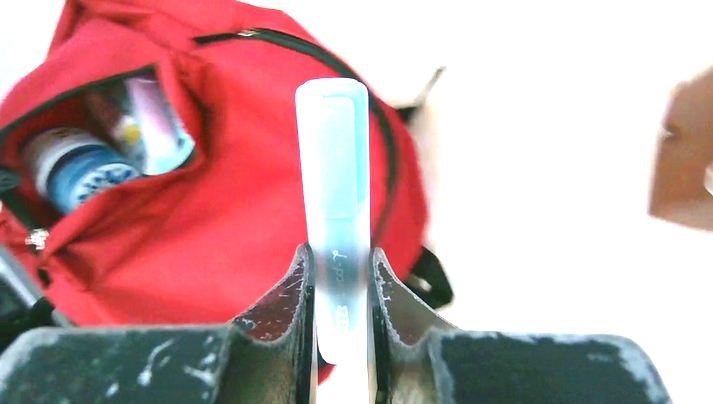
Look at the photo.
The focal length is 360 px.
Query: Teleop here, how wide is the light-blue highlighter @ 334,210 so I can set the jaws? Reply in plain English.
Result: The light-blue highlighter @ 334,210 has a width of 22 mm.
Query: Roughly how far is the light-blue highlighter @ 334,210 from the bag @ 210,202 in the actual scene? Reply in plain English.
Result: The estimated distance from the bag @ 210,202 to the light-blue highlighter @ 334,210 is 202 mm.
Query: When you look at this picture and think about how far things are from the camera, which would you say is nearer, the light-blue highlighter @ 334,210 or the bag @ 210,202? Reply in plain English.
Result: In this photo, of the light-blue highlighter @ 334,210 and the bag @ 210,202, the one closer to the camera is the light-blue highlighter.
